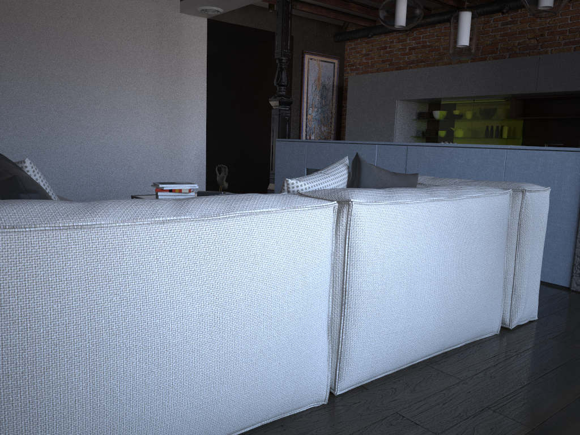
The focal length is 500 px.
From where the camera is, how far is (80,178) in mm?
6030

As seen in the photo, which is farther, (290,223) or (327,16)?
(327,16)

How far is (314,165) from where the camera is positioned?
4708 millimetres

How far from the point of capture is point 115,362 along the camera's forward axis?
109cm

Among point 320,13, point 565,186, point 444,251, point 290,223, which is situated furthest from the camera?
point 320,13

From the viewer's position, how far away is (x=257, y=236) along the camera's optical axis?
4.37 ft

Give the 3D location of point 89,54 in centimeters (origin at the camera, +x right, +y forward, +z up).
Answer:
(-236, 589, 195)

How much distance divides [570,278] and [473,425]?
189 cm

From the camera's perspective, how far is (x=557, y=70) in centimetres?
514

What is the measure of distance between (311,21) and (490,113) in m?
3.30

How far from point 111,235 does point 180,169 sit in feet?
19.3

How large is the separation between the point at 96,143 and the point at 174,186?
318 centimetres

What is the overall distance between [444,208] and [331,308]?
60cm

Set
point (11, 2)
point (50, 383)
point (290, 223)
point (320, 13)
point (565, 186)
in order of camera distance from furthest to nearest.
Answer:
1. point (320, 13)
2. point (11, 2)
3. point (565, 186)
4. point (290, 223)
5. point (50, 383)

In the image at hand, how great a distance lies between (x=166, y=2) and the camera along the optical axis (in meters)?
6.38

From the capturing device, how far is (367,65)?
26.4 ft

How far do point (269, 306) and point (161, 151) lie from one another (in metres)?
5.64

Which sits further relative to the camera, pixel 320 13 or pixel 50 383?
pixel 320 13

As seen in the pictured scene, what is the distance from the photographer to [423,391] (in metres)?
1.70

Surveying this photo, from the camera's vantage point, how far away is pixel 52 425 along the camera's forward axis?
3.40ft

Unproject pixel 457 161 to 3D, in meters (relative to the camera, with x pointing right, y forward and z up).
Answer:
(1.18, 3.53, 0.42)

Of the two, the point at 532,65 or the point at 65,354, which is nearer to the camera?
the point at 65,354

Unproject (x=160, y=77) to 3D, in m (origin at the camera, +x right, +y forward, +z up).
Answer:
(-1.67, 6.47, 1.84)
